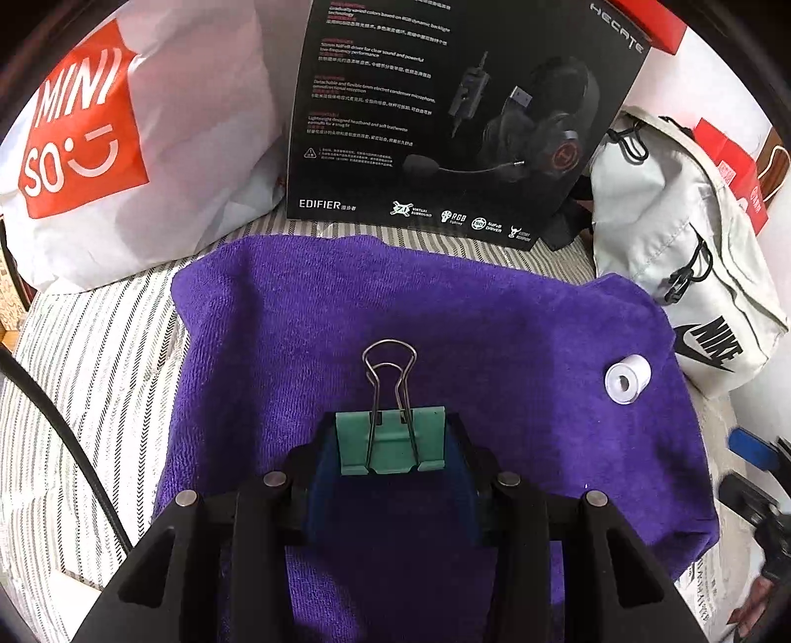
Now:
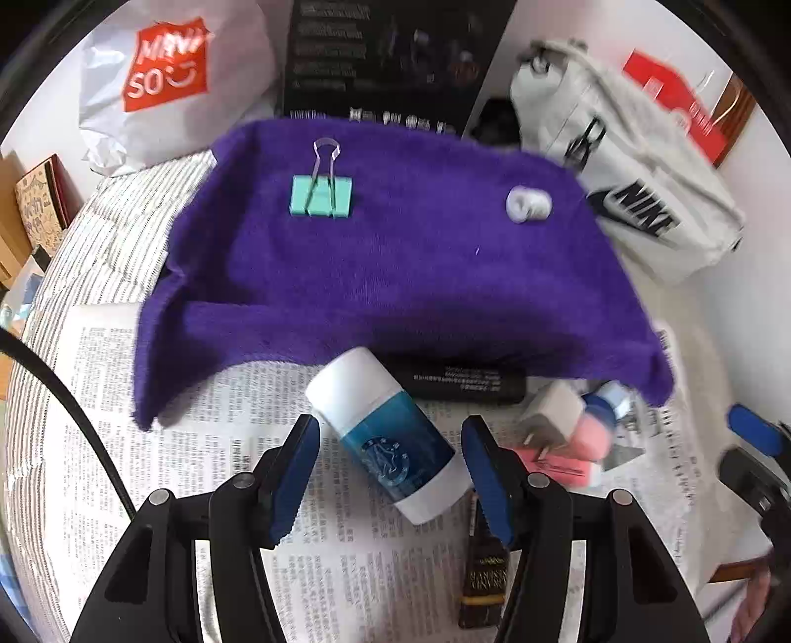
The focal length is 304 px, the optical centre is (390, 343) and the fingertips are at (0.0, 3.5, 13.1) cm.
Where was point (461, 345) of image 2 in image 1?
out of view
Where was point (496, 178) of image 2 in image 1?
[590, 335]
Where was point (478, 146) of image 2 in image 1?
[569, 279]
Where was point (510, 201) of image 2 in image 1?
[612, 376]
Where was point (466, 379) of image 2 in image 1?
out of view
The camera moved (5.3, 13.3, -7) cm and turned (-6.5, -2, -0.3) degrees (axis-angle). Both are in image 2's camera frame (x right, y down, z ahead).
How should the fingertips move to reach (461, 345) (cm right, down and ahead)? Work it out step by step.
In image 1: out of view, so can't triangulate
Estimated depth ~ 13.9 cm
Right of the camera = (x - centre x) * depth / focal length = (461 - 390) * 13.9 / 304 = 3.2 cm
Down from the camera = (y - centre y) * depth / focal length = (345 - 343) * 13.9 / 304 = 0.1 cm
From the fingertips = (right, down, depth) - fingertips = (3.2, 0.1, 13.9) - (0.0, 3.5, 13.1) = (3.2, -3.4, 0.8) cm
Between the fingers? no
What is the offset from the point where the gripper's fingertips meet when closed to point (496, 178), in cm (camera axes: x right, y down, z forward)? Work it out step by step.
In image 1: (590, 335)
Lens distortion: too large to triangulate
Estimated depth ~ 24.9 cm
Right of the camera ~ 10.2 cm
Down from the camera ~ -15.9 cm
From the fingertips = (right, down, depth) - fingertips = (10.2, -15.9, 24.9) - (0.0, 3.5, 13.1) = (10.2, -19.4, 11.8) cm
Between the fingers? no
